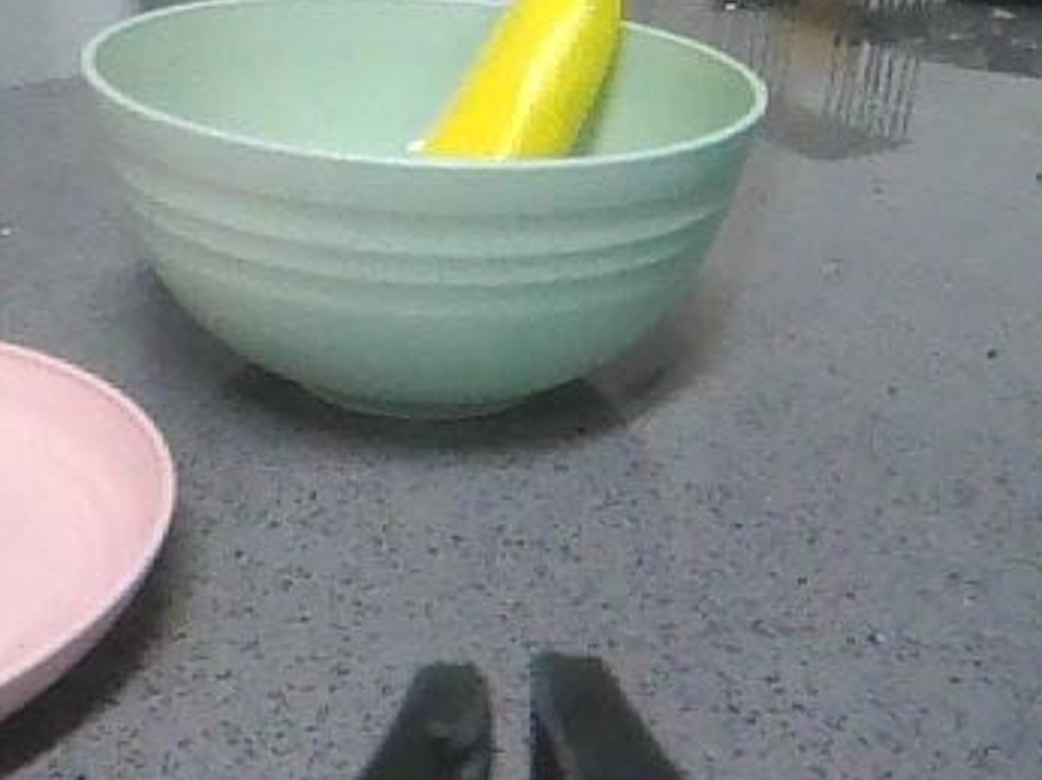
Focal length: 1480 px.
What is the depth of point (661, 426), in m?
0.459
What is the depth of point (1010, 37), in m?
1.066
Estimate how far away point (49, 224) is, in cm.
56.9
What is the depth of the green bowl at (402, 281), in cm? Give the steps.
Physical size ≈ 15.9 cm
Edges: (128, 196), (721, 218)
Size in pixels = sqrt((721 - 128)^2 + (218 - 196)^2) = 593 px
Depth = focal length * physical size / size in pixels = 1480 * 15.9 / 593 = 39.7 cm
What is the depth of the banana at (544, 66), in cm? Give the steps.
Physical size ≈ 4.1 cm
Edges: (491, 33), (593, 97)
Size in pixels = sqrt((593 - 491)^2 + (97 - 33)^2) = 120 px
Depth = focal length * physical size / size in pixels = 1480 * 4.1 / 120 = 50.6 cm
